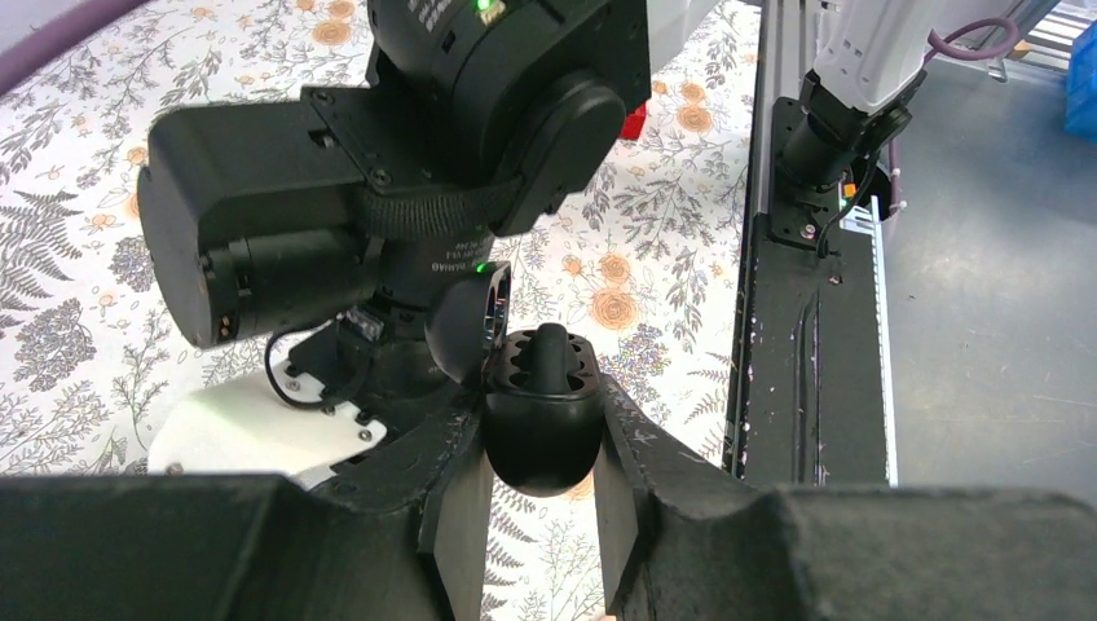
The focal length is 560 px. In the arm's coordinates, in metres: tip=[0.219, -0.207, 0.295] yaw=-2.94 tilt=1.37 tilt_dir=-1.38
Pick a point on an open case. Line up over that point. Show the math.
Open case: at (541, 440)
Where the gripper would land: (543, 386)
Gap right in the picture ≈ -0.003 m
Gap up in the picture ≈ -0.026 m
Picture right, in the arm's axes = (cos(yaw), sin(yaw)) = (cos(-2.94), sin(-2.94)) = (-0.980, -0.200)
Picture up, in the arm's axes = (-sin(yaw), cos(yaw)) = (0.200, -0.980)
Move = gap right · picture right + gap up · picture up = -0.003 · (-0.980, -0.200) + (-0.026) · (0.200, -0.980) = (-0.002, 0.026) m
New position = tip + move = (0.219, -0.207) + (-0.002, 0.026) = (0.217, -0.181) m
Distance to move = √((-0.002)² + 0.026²) = 0.026 m
Lined up before moving (within 0.02 m)? 0.026 ≥ 0.02, so no
